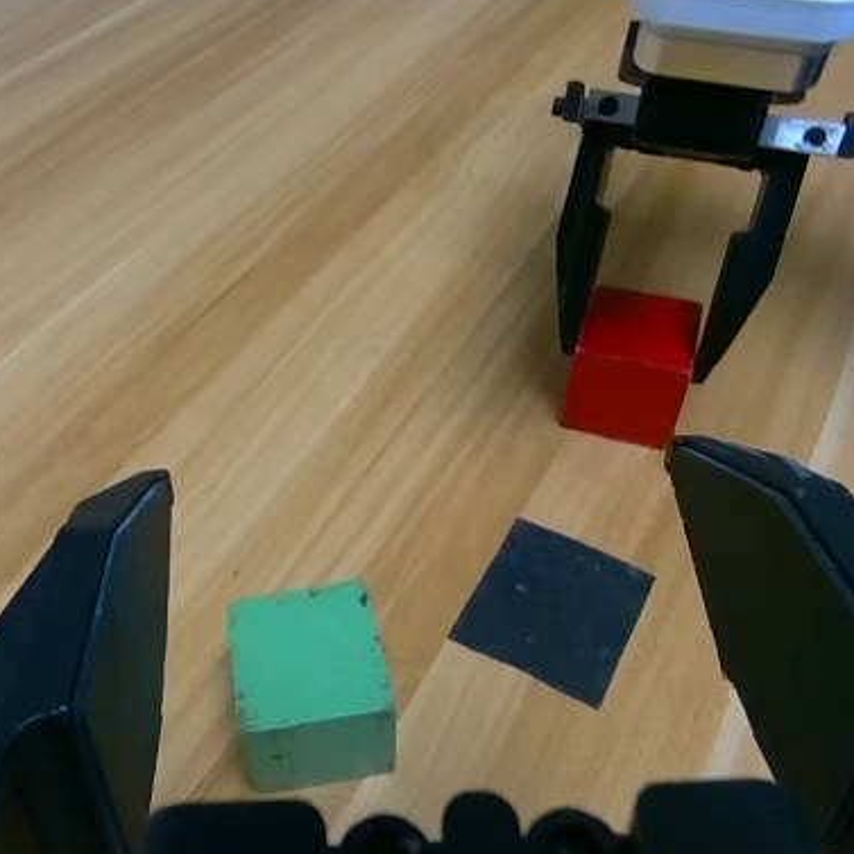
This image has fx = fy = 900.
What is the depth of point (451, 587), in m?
0.293
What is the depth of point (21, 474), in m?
0.327
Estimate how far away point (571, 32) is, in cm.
55.2
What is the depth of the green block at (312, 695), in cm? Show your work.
Actual span ≈ 5.2 cm
Opposite edges: (296, 593), (326, 781)
Apparent span = √((326 - 296)² + (781 - 593)²) = 190 px
Depth = focal length × actual span / apparent span = 900 × 5.2 / 190 = 24.6 cm
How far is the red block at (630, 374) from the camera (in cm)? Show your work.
Actual span ≈ 5.5 cm
Opposite edges: (616, 439), (649, 295)
Apparent span = √((649 - 616)² + (439 - 295)²) = 148 px
Depth = focal length × actual span / apparent span = 900 × 5.5 / 148 = 33.4 cm
